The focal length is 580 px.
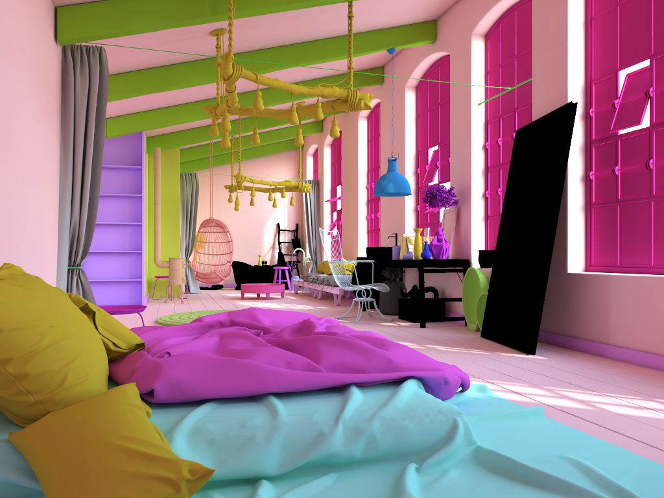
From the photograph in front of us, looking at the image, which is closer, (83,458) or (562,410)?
(83,458)

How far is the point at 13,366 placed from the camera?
2074mm

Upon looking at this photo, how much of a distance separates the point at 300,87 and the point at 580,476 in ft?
13.7

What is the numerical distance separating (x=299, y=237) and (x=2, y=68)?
12660 mm

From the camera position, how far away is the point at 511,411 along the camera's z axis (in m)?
3.02

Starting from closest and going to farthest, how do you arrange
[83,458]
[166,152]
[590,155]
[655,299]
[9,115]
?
[83,458]
[9,115]
[655,299]
[590,155]
[166,152]

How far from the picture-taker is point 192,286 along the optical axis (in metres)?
13.1

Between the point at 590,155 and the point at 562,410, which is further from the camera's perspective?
the point at 590,155

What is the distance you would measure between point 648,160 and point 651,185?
8.1 inches

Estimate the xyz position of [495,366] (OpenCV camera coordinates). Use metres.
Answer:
(1.26, 0.86, 4.46)

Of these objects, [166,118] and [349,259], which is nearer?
[166,118]

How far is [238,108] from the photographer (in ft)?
20.6

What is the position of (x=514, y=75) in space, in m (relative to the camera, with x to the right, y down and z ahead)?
(2.08, -2.05, 6.55)

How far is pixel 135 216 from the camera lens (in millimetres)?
9777

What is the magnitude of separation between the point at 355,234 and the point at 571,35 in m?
6.53

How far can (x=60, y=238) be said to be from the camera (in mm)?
4958

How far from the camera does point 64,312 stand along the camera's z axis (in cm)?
236

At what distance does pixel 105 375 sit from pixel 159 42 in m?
4.78

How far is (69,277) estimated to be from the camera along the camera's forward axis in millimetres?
5057

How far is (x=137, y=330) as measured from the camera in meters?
3.60

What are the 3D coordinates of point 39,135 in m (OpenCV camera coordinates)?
(-2.16, -0.89, 4.25)

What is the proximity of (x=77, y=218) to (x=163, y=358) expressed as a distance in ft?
10.3

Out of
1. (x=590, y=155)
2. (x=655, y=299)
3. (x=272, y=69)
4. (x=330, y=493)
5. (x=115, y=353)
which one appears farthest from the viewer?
(x=272, y=69)
